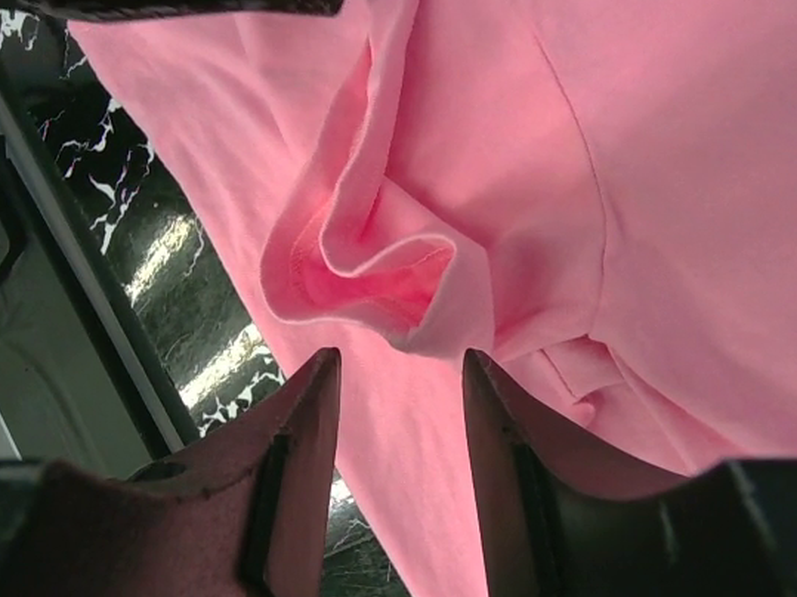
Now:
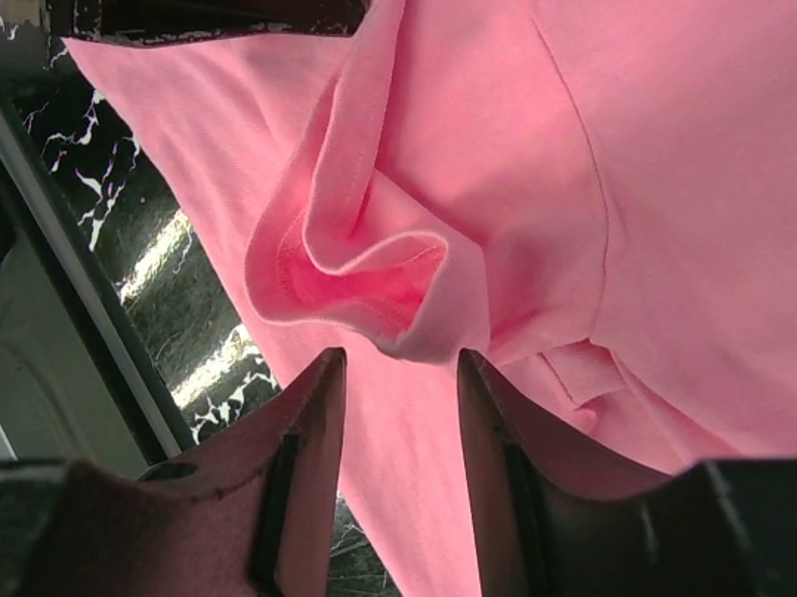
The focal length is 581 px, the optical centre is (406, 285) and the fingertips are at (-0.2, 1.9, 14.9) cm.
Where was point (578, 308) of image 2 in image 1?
[578, 306]
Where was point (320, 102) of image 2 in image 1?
[330, 112]
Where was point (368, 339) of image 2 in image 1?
[380, 336]
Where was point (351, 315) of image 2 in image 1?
[362, 313]
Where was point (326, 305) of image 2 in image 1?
[338, 304]
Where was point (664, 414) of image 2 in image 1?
[659, 407]
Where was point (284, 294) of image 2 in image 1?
[298, 295]
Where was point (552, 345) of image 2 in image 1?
[552, 341]
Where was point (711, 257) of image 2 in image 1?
[702, 258]
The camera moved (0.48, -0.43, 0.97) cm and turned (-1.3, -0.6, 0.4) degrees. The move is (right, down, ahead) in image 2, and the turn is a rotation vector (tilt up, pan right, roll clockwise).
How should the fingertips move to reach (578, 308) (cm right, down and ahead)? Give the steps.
In image 1: (578, 306)
Lens distortion: small
With the camera's turn undone = (578, 306) rotated by (1.3, 0.6, -0.4) degrees = (585, 292)
Parallax in y = 292 − 308 = -16 px
Pixels from centre = 292 − 285 = 7 px
Depth = (focal length × move down − pixels from centre × move ahead) ÷ parallax = (581 × (-0.43) − 7 × 0.97) ÷ (-16) = (-249.83 − 6.79) ÷ (-16) = -256.62 ÷ (-16) = 16.0 cm
Right of the camera = (x − centre x) × depth ÷ focal length = (578 − 406) × 16.0 ÷ 581 = 4.7 cm
Down from the camera = (y − centre y) × depth ÷ focal length = (308 − 285) × 16.0 ÷ 581 = 0.6 cm
From the fingertips = (right, down, depth) − fingertips = (4.7, 0.6, 16.0) − (-0.2, 1.9, 14.9) = (4.9, -1.3, 1.1) cm
Between the fingers? no
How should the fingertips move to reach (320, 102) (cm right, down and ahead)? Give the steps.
In image 1: (330, 112)
Lens distortion: small, but the parallax is too slight for a reliable depth
Depth by eye ≈ 17.7 cm
Right of the camera = (x − centre x) × depth ÷ focal length = (320 − 406) × 17.7 ÷ 581 = -2.6 cm
Down from the camera = (y − centre y) × depth ÷ focal length = (102 − 285) × 17.7 ÷ 581 = -5.6 cm
From the fingertips = (right, down, depth) − fingertips = (-2.6, -5.6, 17.7) − (-0.2, 1.9, 14.9) = (-2.4, -7.5, 2.8) cm
Between the fingers? no
